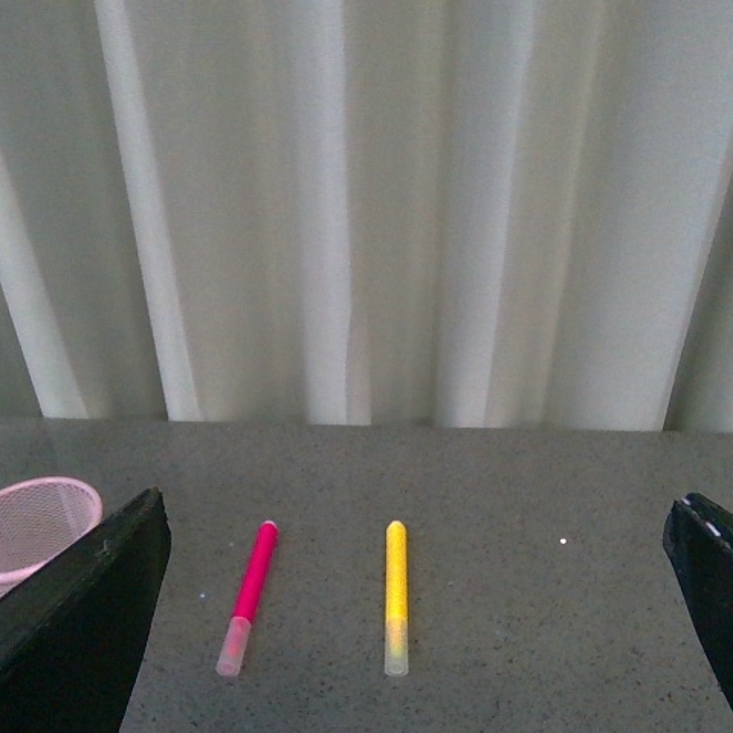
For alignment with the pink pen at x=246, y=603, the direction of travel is left.
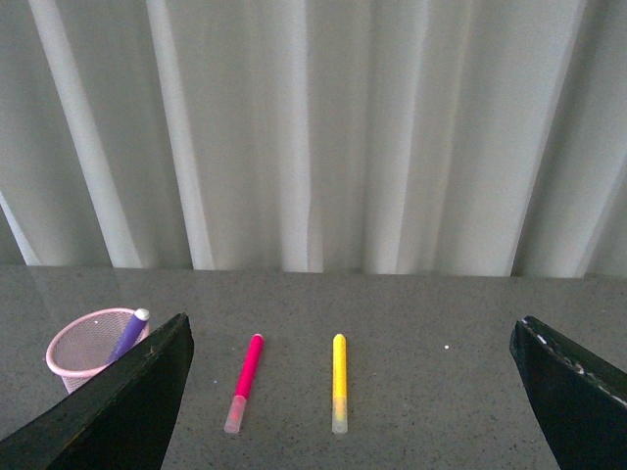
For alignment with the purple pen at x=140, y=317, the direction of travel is left.
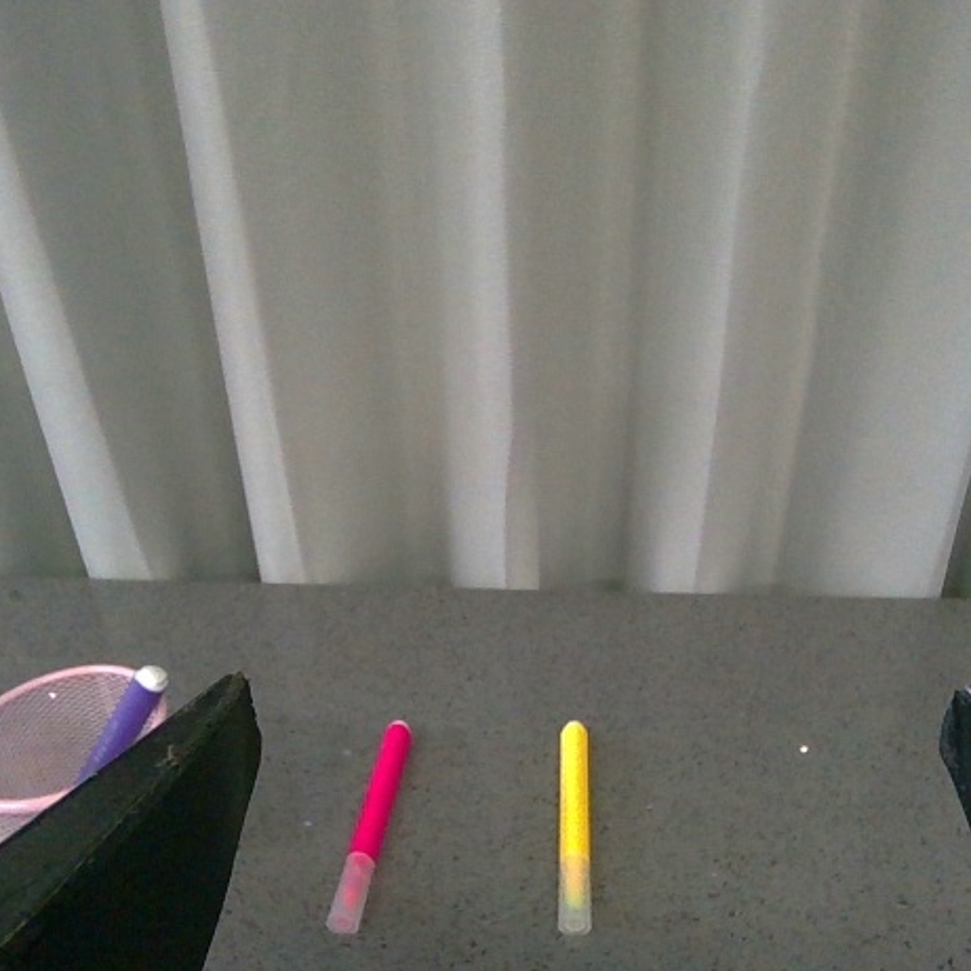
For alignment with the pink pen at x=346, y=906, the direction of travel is left.
